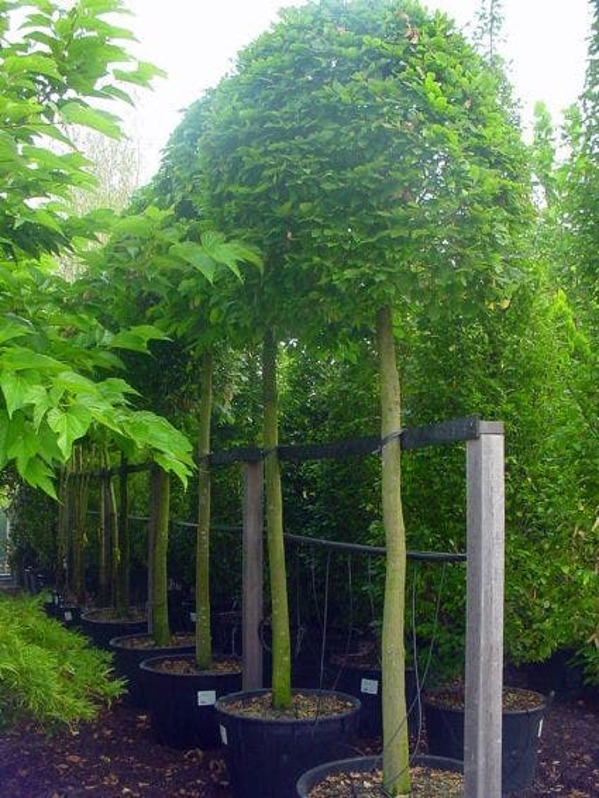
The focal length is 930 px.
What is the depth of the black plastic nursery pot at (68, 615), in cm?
837.5
